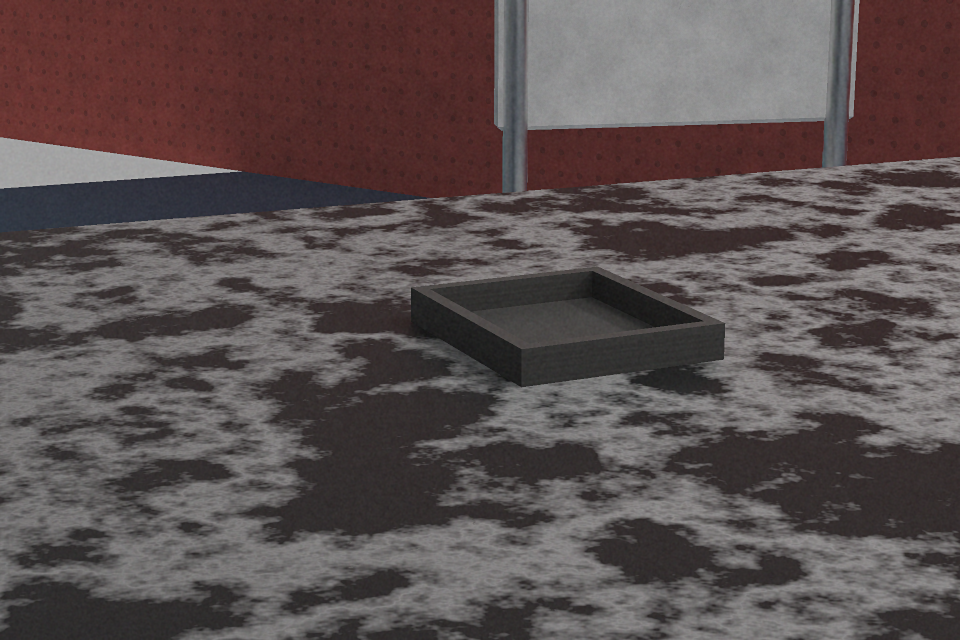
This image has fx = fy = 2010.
Q: The spot at pixel (350, 373) is less than 0.5 metres from camera, true? Yes or no?
A: No
Q: Who's farther from the camera here, the spot at pixel (311, 512) or the tray located at (566, 317)? Answer in a sentence.
A: I think the tray located at (566, 317).
Q: Camera distance of the spot at pixel (681, 337)? Roughly is fine. Tell me briefly.
A: Looks like 0.76 metres.
Q: What's the depth to the spot at pixel (532, 374)? Roughly is fine. Tell me briefly.
A: Depth: 0.73 metres.
